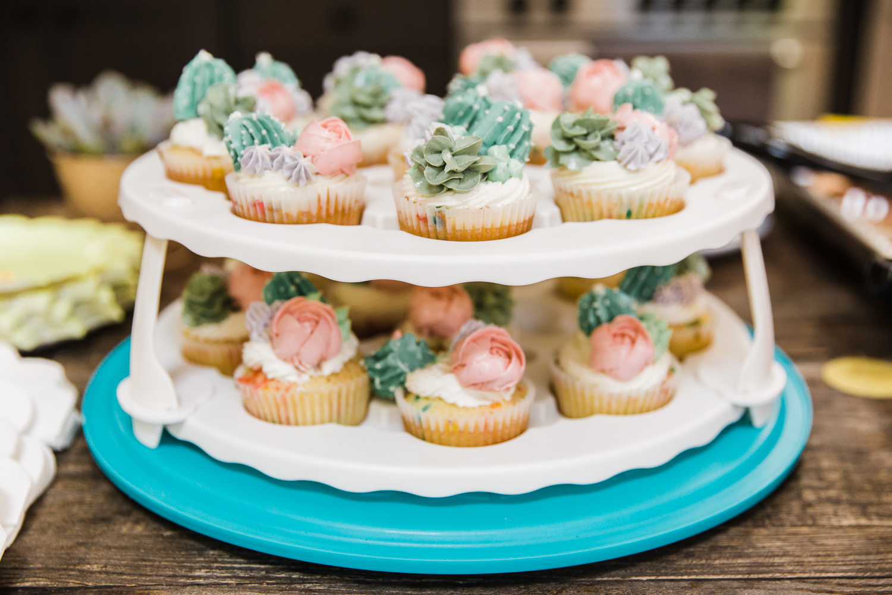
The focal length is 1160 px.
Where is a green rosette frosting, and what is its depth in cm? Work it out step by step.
Position in the image: (449, 163)
Edge pixels: (408, 172), (494, 159)
Size in the image = √((494 − 408)² + (172 − 159)²) = 87 px
Actual size ≈ 4.2 cm
Distance = focal length × actual size / size in the image = 1160 × 4.2 / 87 = 56.0 cm
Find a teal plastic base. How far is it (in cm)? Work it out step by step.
Position in the image: (451, 516)
Edge pixels: (98, 463), (756, 500)
Size in the image = √((756 − 98)² + (500 − 463)²) = 659 px
Actual size ≈ 33.3 cm
Distance = focal length × actual size / size in the image = 1160 × 33.3 / 659 = 58.6 cm
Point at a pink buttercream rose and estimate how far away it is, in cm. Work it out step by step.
Position in the image: (305, 332)
Edge pixels: (278, 309), (333, 357)
Size in the image = √((333 − 278)² + (357 − 309)²) = 73 px
Actual size ≈ 3.9 cm
Distance = focal length × actual size / size in the image = 1160 × 3.9 / 73 = 62.0 cm
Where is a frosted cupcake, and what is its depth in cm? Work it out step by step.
Position in the image: (301, 357)
Edge pixels: (271, 279), (324, 422)
Size in the image = √((324 − 271)² + (422 − 279)²) = 153 px
Actual size ≈ 8.3 cm
Distance = focal length × actual size / size in the image = 1160 × 8.3 / 153 = 62.9 cm
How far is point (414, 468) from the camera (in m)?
0.57
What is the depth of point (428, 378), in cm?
62.2
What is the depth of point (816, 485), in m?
0.63
